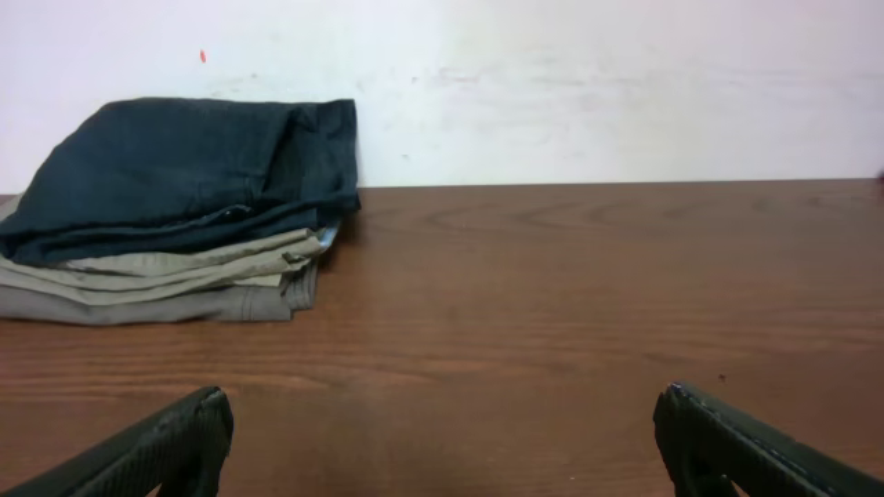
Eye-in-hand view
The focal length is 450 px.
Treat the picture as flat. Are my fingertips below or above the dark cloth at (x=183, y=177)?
Below
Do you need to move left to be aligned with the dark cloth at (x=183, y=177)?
Yes
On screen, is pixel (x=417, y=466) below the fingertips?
Yes
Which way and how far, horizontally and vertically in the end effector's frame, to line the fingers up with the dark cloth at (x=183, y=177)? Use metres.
Left: 0.243m, down: 0.049m
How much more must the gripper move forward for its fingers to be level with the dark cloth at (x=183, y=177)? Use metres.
About 0.326m
